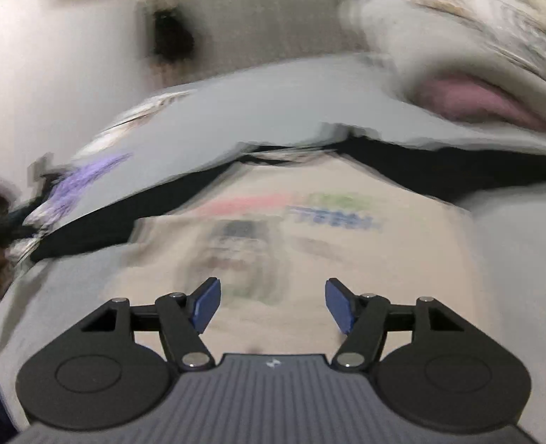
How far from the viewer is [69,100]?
138.8 centimetres

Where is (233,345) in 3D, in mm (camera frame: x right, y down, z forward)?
(-31, 97, 190)

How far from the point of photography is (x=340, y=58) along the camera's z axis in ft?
3.271

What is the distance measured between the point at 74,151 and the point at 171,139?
146.4 cm

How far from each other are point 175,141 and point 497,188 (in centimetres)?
71.8

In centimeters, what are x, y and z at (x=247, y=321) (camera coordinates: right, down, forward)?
(-2.1, 8.1, 20.5)

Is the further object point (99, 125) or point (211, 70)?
point (211, 70)

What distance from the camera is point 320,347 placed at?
0.555ft

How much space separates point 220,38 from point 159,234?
246.0cm

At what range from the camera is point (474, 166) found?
0.252m

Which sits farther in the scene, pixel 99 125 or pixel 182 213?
pixel 99 125

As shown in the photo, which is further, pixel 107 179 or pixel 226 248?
pixel 107 179

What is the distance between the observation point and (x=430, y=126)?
0.364 metres

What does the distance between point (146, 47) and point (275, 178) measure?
2585 mm

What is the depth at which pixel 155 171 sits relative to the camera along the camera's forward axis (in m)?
0.545

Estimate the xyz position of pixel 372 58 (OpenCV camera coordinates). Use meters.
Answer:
(0.402, -0.659, 0.861)

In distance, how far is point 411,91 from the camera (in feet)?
1.592

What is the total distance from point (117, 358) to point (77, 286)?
389 millimetres

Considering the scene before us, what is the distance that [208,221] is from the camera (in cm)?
32.7

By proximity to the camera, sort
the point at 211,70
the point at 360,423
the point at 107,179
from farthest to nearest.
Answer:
the point at 211,70, the point at 107,179, the point at 360,423

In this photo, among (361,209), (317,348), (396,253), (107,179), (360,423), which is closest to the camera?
(360,423)

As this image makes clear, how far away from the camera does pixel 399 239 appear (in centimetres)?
21.6

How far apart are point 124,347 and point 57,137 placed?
2080 millimetres
